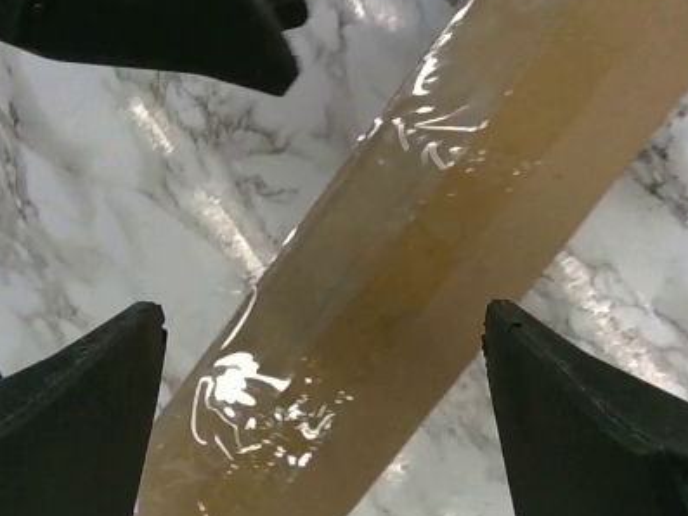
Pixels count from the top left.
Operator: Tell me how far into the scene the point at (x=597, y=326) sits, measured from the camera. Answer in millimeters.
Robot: The point at (x=597, y=326) sits about 357 millimeters away.
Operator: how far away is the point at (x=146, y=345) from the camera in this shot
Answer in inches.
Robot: The point at (x=146, y=345) sits about 5.5 inches away.
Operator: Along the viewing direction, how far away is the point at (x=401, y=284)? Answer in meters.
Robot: Looks like 0.164 meters.
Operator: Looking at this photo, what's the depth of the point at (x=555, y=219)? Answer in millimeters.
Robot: Somewhere near 171 millimeters.
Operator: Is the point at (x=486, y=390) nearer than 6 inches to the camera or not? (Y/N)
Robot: N
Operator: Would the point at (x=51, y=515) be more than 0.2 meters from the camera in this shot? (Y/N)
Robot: N
